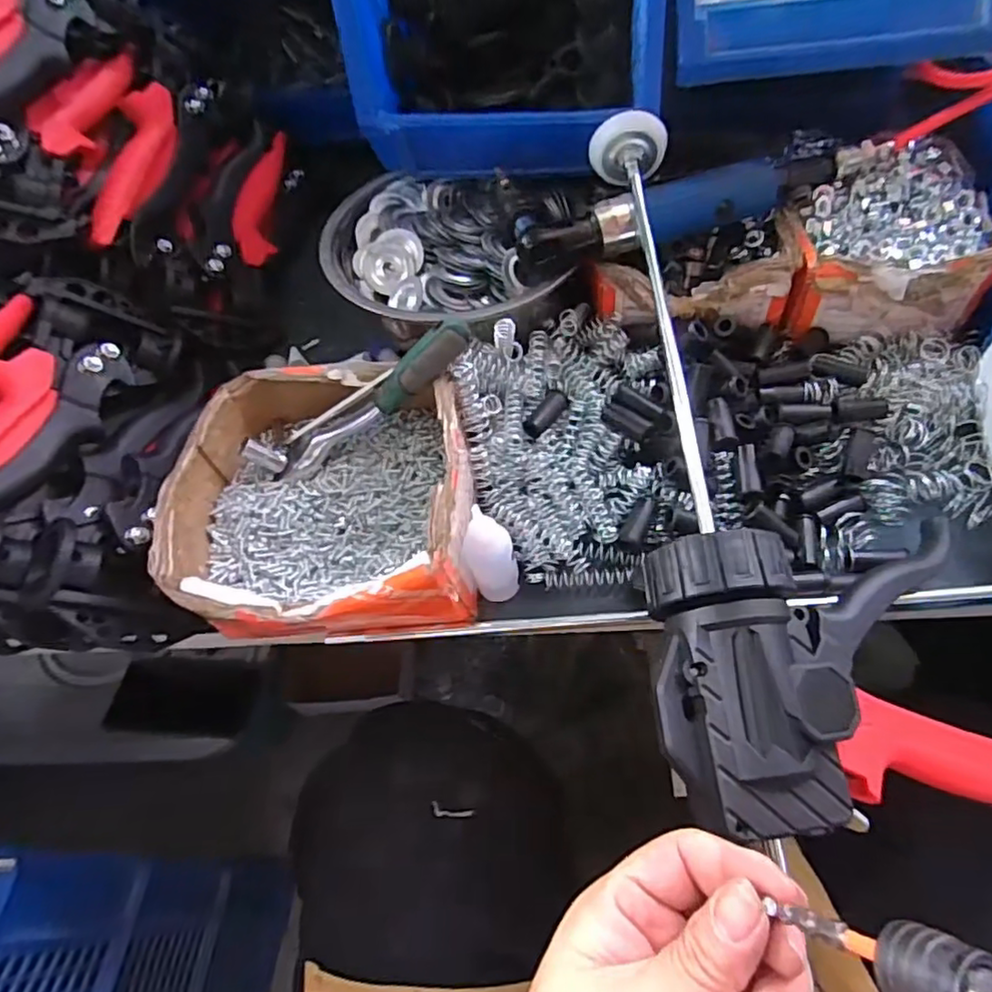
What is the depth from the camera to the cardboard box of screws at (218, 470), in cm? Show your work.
Edges: (158, 498), (474, 498)
True size across the line of sight ≈ 18.2 cm
Apparent size = 474 - 158 = 316 px
Focal length ≈ 620 px
Depth = focal length × true size / apparent size = 620 × 18.2 / 316 = 35.7 cm
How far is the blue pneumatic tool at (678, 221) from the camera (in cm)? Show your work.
Edges: (517, 257), (837, 162)
True size across the line of sight ≈ 22.3 cm
Apparent size = √((837 - 517)² + (257 - 162)²) = 334 px
Depth = focal length × true size / apparent size = 620 × 22.3 / 334 = 41.4 cm
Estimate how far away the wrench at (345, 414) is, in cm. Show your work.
Edges: (257, 469), (471, 341)
True size across the line of sight ≈ 14.5 cm
Apparent size = √((471 - 257)² + (469 - 341)²) = 249 px
Depth = focal length × true size / apparent size = 620 × 14.5 / 249 = 36.1 cm
